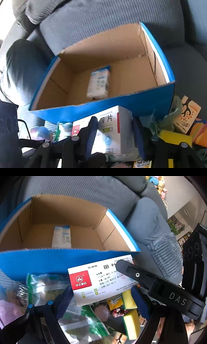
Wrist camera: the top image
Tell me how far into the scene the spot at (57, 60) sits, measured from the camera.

About 34.3cm.

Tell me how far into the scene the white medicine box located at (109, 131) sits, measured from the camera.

About 9.4cm.

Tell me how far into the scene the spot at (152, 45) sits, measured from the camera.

About 16.9cm.

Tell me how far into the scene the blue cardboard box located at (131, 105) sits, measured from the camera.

About 12.1cm.

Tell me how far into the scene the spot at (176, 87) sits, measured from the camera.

About 20.9cm.

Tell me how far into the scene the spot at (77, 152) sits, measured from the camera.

About 6.0cm.

